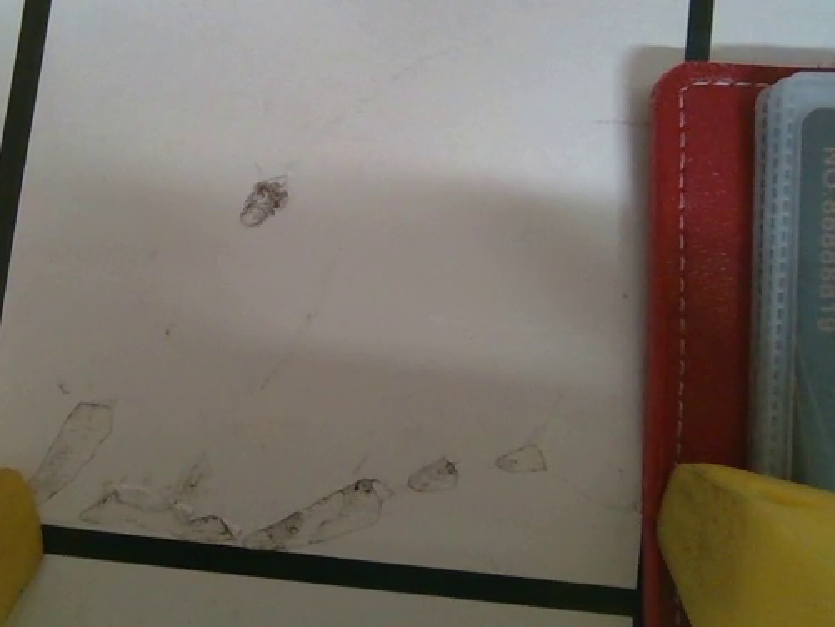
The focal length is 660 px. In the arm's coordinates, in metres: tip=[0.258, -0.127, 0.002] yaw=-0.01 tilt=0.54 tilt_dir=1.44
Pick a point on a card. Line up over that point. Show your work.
Card: at (829, 267)
Going straight down, the gripper lands at: (343, 492)
Offset right in the image ≈ 0.065 m
Offset up in the image ≈ 0.033 m
Image right, in the arm's axes = (cos(yaw), sin(yaw)) = (cos(-0.01), sin(-0.01)) = (1.000, -0.010)
Image up, in the arm's axes = (-sin(yaw), cos(yaw)) = (0.010, 1.000)
Move = offset right × image right + offset up × image up = 0.065 × (1.000, -0.010) + 0.033 × (0.010, 1.000) = (0.065, 0.032) m
New position = tip + move = (0.258, -0.127) + (0.065, 0.032) = (0.323, -0.095) m
Length of the move = √(0.065² + 0.032²) = 0.072 m
Lined up already (within 0.02 m)? 0.072 ≥ 0.02, so no
